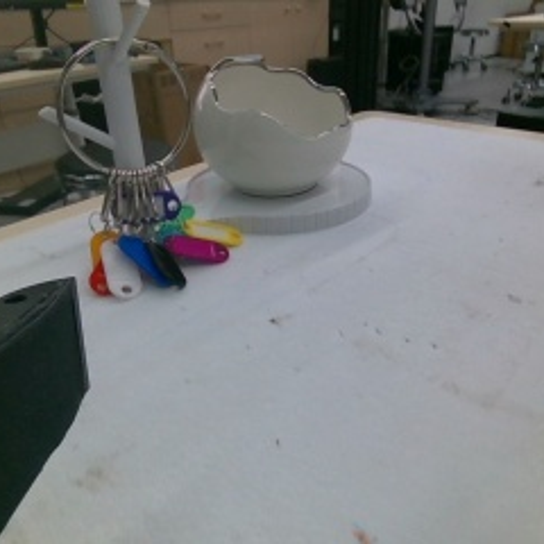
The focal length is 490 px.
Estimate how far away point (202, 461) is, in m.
0.201
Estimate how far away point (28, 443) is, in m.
0.071
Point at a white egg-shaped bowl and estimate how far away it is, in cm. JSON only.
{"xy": [270, 119], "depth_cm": 36.4}
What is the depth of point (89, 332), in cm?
28.3
